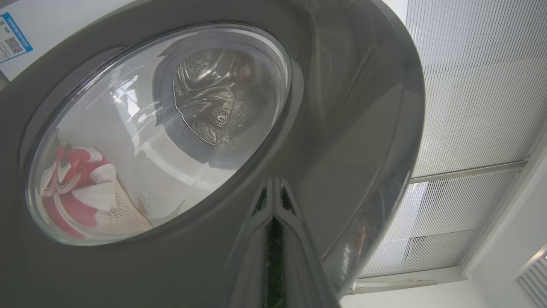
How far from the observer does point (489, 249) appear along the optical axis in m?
1.826

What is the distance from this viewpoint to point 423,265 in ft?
7.264

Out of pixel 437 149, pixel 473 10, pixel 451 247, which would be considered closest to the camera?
pixel 473 10

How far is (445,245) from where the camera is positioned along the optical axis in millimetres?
2025

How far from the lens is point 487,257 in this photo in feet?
6.107

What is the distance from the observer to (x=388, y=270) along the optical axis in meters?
2.286

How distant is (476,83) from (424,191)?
0.892 metres

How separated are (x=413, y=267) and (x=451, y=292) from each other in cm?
39.1

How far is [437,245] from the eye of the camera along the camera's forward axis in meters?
2.027

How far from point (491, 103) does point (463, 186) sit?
0.724 metres

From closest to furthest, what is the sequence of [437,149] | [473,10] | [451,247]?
1. [473,10]
2. [437,149]
3. [451,247]

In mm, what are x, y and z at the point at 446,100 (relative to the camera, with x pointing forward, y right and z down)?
(1256, 1073, -298)

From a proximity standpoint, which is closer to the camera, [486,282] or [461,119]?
[461,119]

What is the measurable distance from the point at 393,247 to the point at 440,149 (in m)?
1.165

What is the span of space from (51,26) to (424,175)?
2073 mm

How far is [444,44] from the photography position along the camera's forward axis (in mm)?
1083

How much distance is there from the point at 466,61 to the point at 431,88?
0.215 metres

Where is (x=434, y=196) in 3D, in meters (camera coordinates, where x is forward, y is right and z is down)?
(1.702, 1.346, 0.408)

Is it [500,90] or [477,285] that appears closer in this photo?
[500,90]

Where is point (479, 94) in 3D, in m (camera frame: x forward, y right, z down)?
(1.214, 1.258, -0.330)

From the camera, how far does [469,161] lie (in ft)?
4.908

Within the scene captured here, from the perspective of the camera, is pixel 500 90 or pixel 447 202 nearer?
pixel 500 90

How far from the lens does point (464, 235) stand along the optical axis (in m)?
1.931
